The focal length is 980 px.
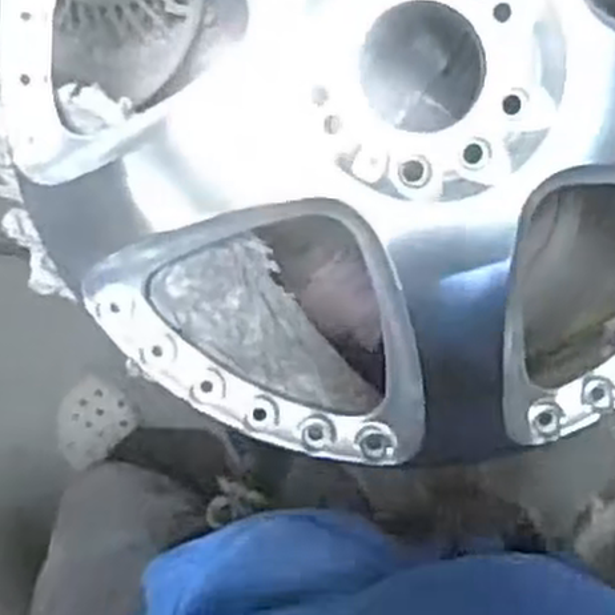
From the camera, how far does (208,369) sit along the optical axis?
0.55m

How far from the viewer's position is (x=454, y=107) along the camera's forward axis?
53.2 centimetres

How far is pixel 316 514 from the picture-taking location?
57.6 centimetres

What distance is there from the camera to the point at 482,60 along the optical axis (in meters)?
0.52

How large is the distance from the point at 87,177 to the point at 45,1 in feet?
0.32

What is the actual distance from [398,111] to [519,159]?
0.241 ft

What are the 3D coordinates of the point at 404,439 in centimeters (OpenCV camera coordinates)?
(5.3, 7.1, 54.2)

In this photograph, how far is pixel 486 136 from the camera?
536 mm

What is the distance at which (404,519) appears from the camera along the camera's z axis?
1.903 ft

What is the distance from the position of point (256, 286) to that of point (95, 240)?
96 millimetres

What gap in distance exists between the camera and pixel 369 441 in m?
0.55

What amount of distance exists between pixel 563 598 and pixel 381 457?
182 mm

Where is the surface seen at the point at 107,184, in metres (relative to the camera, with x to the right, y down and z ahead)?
(-0.105, -0.066, 0.522)

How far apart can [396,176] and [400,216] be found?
0.89 inches

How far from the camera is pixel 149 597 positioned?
1.772 feet

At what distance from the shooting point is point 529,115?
0.54 meters

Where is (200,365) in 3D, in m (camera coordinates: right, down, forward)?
(-0.058, 0.030, 0.547)

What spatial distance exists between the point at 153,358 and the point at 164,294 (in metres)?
0.04
